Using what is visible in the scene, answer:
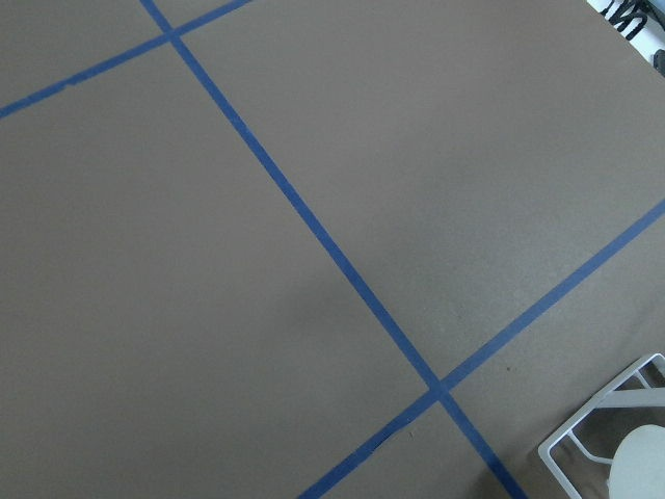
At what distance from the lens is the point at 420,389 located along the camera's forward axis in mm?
369

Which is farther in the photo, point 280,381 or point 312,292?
point 312,292

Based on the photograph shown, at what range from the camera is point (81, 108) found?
412mm

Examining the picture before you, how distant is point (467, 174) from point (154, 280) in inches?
11.10

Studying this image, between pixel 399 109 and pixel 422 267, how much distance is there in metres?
0.15

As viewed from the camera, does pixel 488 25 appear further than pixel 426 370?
Yes

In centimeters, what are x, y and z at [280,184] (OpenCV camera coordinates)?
(-4.6, -5.4, 41.0)

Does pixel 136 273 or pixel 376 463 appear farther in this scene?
pixel 136 273

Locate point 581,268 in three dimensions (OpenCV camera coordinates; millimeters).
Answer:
(215, 18, 417)

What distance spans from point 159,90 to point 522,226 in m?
0.34

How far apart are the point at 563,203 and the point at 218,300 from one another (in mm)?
315

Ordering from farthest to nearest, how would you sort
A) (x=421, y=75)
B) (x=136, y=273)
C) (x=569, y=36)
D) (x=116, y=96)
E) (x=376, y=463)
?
(x=569, y=36), (x=421, y=75), (x=116, y=96), (x=136, y=273), (x=376, y=463)

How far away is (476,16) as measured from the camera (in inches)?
19.48

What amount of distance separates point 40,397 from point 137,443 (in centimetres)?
7.7

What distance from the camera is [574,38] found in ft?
1.64

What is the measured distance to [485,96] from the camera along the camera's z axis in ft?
1.52

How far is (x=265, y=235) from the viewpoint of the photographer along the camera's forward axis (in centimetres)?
39.4

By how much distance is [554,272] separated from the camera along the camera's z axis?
0.41 meters

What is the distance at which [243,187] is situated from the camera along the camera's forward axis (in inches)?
15.96

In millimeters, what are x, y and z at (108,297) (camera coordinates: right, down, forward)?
(-171, 38, 365)

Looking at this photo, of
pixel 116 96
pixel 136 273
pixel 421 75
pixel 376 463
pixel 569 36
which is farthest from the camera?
pixel 569 36

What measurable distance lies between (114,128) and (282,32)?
7.08 inches

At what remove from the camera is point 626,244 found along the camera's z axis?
0.43 metres
